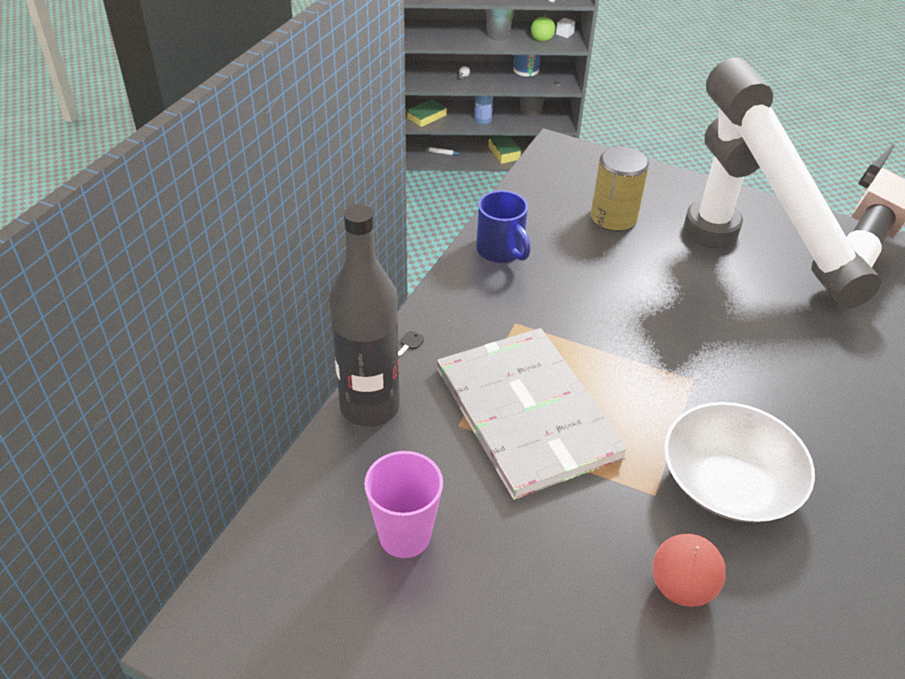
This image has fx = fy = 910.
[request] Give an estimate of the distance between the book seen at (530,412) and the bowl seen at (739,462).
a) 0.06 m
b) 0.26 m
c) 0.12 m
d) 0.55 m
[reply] b
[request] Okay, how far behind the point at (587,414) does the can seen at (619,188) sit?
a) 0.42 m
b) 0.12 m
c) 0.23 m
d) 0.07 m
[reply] c
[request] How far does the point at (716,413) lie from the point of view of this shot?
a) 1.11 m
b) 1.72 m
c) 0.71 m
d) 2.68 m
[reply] a
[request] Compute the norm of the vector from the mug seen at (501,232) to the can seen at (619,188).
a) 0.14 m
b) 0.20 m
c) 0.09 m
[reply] b
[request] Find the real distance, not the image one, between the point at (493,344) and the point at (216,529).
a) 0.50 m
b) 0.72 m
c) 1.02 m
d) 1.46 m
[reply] b
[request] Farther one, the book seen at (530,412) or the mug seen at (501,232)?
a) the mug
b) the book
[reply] a
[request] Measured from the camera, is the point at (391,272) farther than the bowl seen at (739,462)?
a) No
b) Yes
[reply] b
